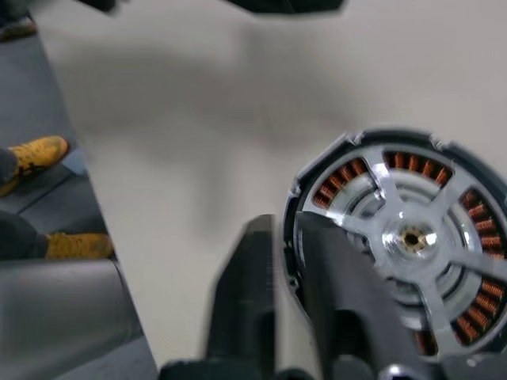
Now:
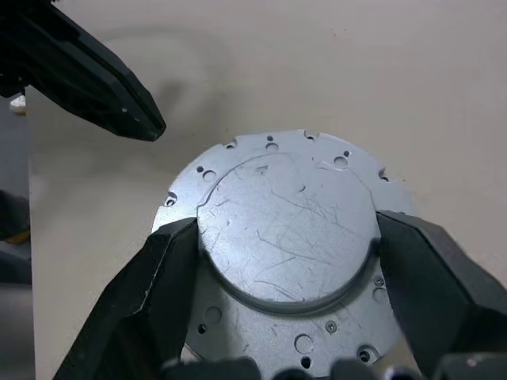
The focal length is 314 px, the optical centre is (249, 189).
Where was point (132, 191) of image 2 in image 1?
[211, 184]
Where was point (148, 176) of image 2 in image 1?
[224, 166]
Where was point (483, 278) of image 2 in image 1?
on the gripper
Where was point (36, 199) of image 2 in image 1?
[104, 196]
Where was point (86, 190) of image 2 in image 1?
[157, 184]
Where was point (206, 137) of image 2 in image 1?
[278, 118]
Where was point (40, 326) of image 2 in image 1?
[153, 334]
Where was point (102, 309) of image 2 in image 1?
on the gripper
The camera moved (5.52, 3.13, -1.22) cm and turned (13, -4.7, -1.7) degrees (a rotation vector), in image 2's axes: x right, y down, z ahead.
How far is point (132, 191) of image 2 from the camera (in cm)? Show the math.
In image 1: (211, 184)
Lens distortion: small
Corrected for the turn = (211, 184) rotated by (-13, 4.7, 1.7) degrees = (236, 255)
Shift in x = 236 − 132 = 104 px
Pixels from centre = 236 − 249 = -13 px
Depth = (focal length × move right − pixels from centre × move ahead) / shift = (314 × 5.52 − (-13) × (-1.22)) / 104 = (1733.28 − 15.86) / 104 = 1717.42 / 104 = 16.5 cm
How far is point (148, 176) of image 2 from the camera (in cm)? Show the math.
In image 1: (224, 166)
Lens distortion: small
Corrected for the turn = (224, 166) rotated by (-13, 4.7, 1.7) degrees = (249, 237)
Shift in x = 249 − 148 = 101 px
Pixels from centre = 249 − 249 = 0 px
Depth = (focal length × move right − pixels from centre × move ahead) / shift = (314 × 5.52 − 0 × (-1.22)) / 101 = (1733.28 − 0) / 101 = 1733.28 / 101 = 17.2 cm
